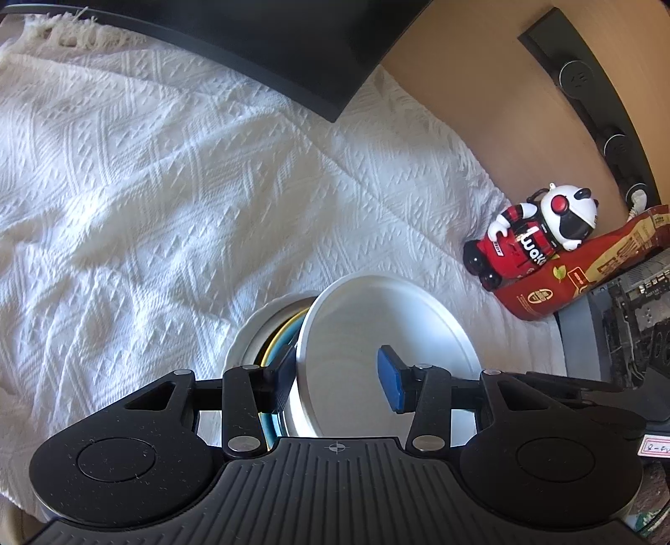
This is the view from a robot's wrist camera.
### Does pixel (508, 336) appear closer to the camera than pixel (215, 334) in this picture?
no

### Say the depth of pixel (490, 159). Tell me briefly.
Seen from the camera, pixel (490, 159) lies at a depth of 45.5 cm.

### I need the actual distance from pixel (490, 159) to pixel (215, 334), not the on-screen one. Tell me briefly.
Straight-line distance, pixel (490, 159) to pixel (215, 334): 48.1 cm.

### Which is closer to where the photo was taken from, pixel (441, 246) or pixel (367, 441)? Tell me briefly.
In the depth comparison of pixel (441, 246) and pixel (367, 441), the closer one is pixel (367, 441).

